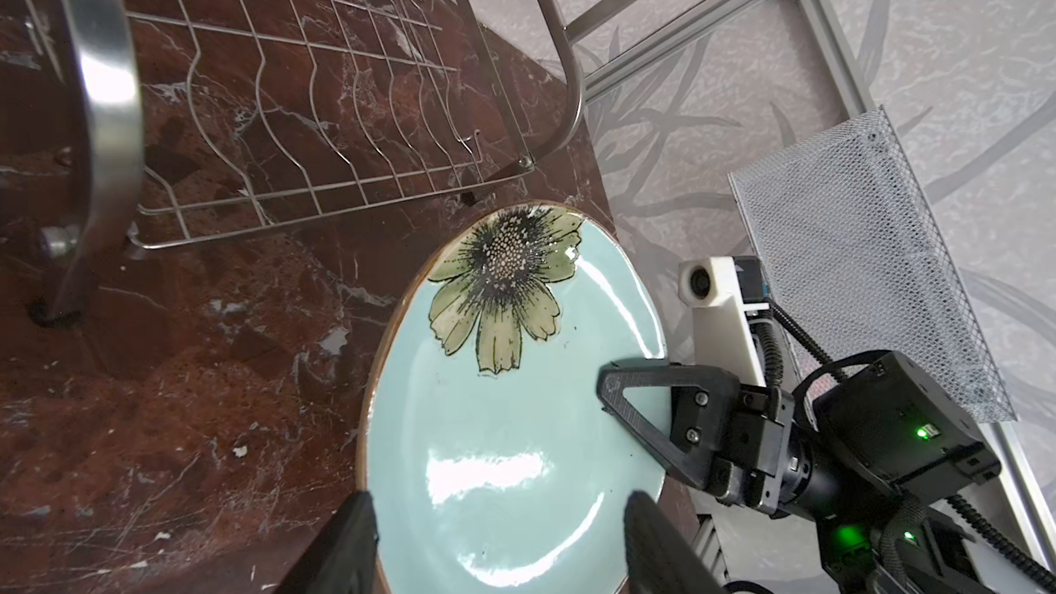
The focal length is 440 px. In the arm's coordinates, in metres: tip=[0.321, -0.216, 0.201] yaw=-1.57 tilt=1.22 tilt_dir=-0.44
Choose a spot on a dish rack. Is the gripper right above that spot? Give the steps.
Dish rack: pixel (358, 33)
Going straight down, the gripper lands at: (175, 542)
Error right in the picture: about 0.014 m
Error up in the picture: about 0.362 m
Picture right, in the arm's axes = (cos(yaw), sin(yaw)) = (cos(-1.57), sin(-1.57)) = (0.001, -1.000)
Picture up, in the arm's axes = (-sin(yaw), cos(yaw)) = (1.000, 0.001)
Move = error right * picture right + error up * picture up = 0.014 * (0.001, -1.000) + 0.362 * (1.000, 0.001) = (0.362, -0.014) m
Goal = tip + move = (0.321, -0.216) + (0.362, -0.014) = (0.683, -0.230) m
Length of the move = sqrt(0.362^2 + (-0.014)^2) = 0.362 m
Lined up (within 0.02 m)? 0.362 >= 0.02, so no
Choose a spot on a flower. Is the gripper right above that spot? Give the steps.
Flower: pixel (519, 250)
Going straight down, the gripper lands at: (175, 542)
Error right in the picture: about 0.061 m
Error up in the picture: about 0.112 m
Picture right, in the arm's axes = (cos(yaw), sin(yaw)) = (cos(-1.57), sin(-1.57)) = (0.001, -1.000)
Picture up, in the arm's axes = (-sin(yaw), cos(yaw)) = (1.000, 0.001)
Move = error right * picture right + error up * picture up = 0.061 * (0.001, -1.000) + 0.112 * (1.000, 0.001) = (0.112, -0.061) m
Goal = tip + move = (0.321, -0.216) + (0.112, -0.061) = (0.433, -0.277) m
Length of the move = sqrt(0.112^2 + (-0.061)^2) = 0.128 m
Lined up (within 0.02 m)? 0.128 >= 0.02, so no
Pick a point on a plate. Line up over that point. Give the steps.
Plate: pixel (497, 466)
Going straight down, the gripper lands at: (175, 542)
Error right in the picture: about 0.089 m
Error up in the picture: about 0.028 m
Picture right, in the arm's axes = (cos(yaw), sin(yaw)) = (cos(-1.57), sin(-1.57)) = (0.001, -1.000)
Picture up, in the arm's axes = (-sin(yaw), cos(yaw)) = (1.000, 0.001)
Move = error right * picture right + error up * picture up = 0.089 * (0.001, -1.000) + 0.028 * (1.000, 0.001) = (0.028, -0.089) m
Goal = tip + move = (0.321, -0.216) + (0.028, -0.089) = (0.349, -0.305) m
Length of the move = sqrt(0.028^2 + (-0.089)^2) = 0.093 m
Already lined up (within 0.02 m)? 0.093 >= 0.02, so no
